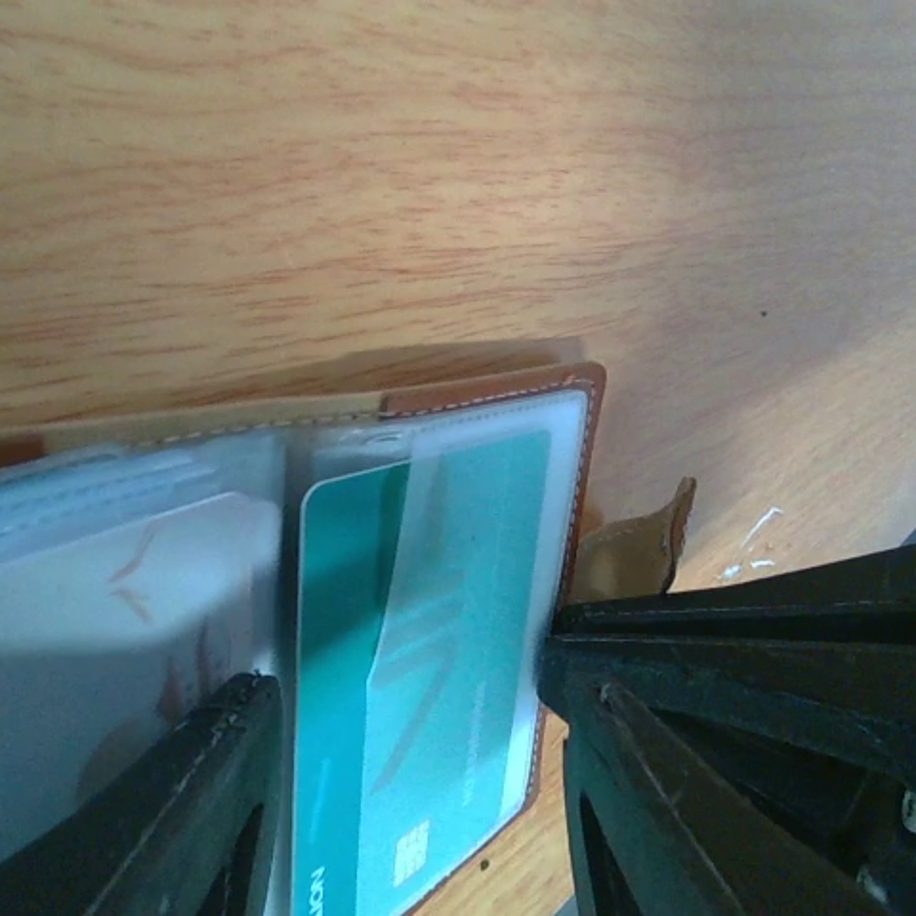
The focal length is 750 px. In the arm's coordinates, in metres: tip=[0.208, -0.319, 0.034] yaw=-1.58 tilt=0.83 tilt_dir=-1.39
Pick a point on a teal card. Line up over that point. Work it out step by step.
Teal card: pixel (420, 548)
Spot straight below the gripper: (337, 664)
Offset right in the image ≈ 0.017 m
Offset up in the image ≈ 0.013 m
Image right, in the arm's axes = (cos(yaw), sin(yaw)) = (cos(-1.58), sin(-1.58)) = (-0.009, -1.000)
Image up, in the arm's axes = (-sin(yaw), cos(yaw)) = (1.000, -0.009)
Move = offset right × image right + offset up × image up = 0.017 × (-0.009, -1.000) + 0.013 × (1.000, -0.009) = (0.013, -0.017) m
New position = tip + move = (0.208, -0.319) + (0.013, -0.017) = (0.221, -0.336) m
Distance to move = √(0.013² + (-0.017)²) = 0.021 m
Lined up before moving (within 0.02 m)? 0.021 ≥ 0.02, so no
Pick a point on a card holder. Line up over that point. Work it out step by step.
Card holder: pixel (23, 615)
Spot straight below the gripper: (337, 664)
Offset right in the image ≈ -0.038 m
Offset up in the image ≈ 0.023 m
Image right, in the arm's axes = (cos(yaw), sin(yaw)) = (cos(-1.58), sin(-1.58)) = (-0.009, -1.000)
Image up, in the arm's axes = (-sin(yaw), cos(yaw)) = (1.000, -0.009)
Move = offset right × image right + offset up × image up = -0.038 × (-0.009, -1.000) + 0.023 × (1.000, -0.009) = (0.023, 0.038) m
New position = tip + move = (0.208, -0.319) + (0.023, 0.038) = (0.231, -0.281) m
Distance to move = √(0.023² + 0.038²) = 0.044 m
Lined up before moving (within 0.02 m)? 0.044 ≥ 0.02, so no
